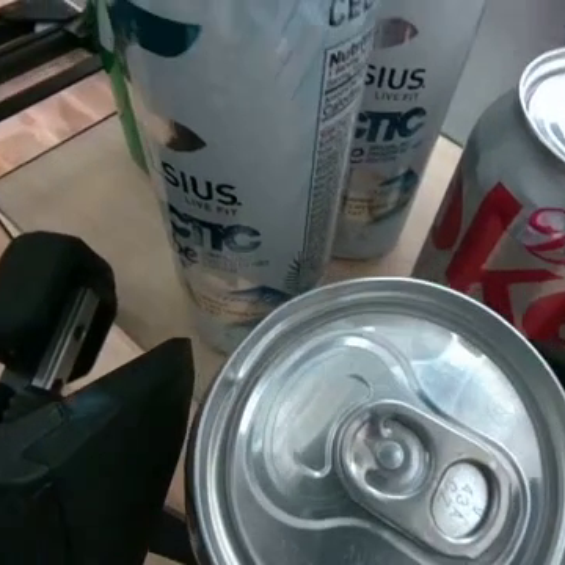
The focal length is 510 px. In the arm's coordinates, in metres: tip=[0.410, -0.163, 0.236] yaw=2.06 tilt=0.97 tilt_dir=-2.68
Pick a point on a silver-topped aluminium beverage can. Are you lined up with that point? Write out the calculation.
Silver-topped aluminium beverage can: pixel (424, 36)
Where the gripper would land if lowered vertically: (371, 364)
Offset right in the image ≈ 0.017 m
Offset up in the image ≈ 0.087 m
Image right, in the arm's axes = (cos(yaw), sin(yaw)) = (cos(2.06), sin(2.06)) = (-0.470, 0.883)
Image up, in the arm's axes = (-sin(yaw), cos(yaw)) = (-0.883, -0.470)
Move = offset right * image right + offset up * image up = 0.017 * (-0.470, 0.883) + 0.087 * (-0.883, -0.470) = (-0.085, -0.026) m
Target = tip + move = (0.410, -0.163) + (-0.085, -0.026) = (0.325, -0.189) m
Distance to move = sqrt((-0.085)^2 + (-0.026)^2) = 0.089 m
Lined up (within 0.02 m)? 0.089 >= 0.02, so no
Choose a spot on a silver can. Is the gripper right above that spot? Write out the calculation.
Silver can: pixel (385, 444)
Where the gripper would land if lowered vertically: (371, 364)
Offset right in the image ≈ -0.003 m
Offset up in the image ≈ -0.025 m
Image right, in the arm's axes = (cos(yaw), sin(yaw)) = (cos(2.06), sin(2.06)) = (-0.470, 0.883)
Image up, in the arm's axes = (-sin(yaw), cos(yaw)) = (-0.883, -0.470)
Move = offset right * image right + offset up * image up = -0.003 * (-0.470, 0.883) + (-0.025) * (-0.883, -0.470) = (0.023, 0.009) m
Target = tip + move = (0.410, -0.163) + (0.023, 0.009) = (0.433, -0.154) m
Distance to move = sqrt(0.023^2 + 0.009^2) = 0.025 m
Lined up (within 0.02 m)? 0.025 >= 0.02, so no
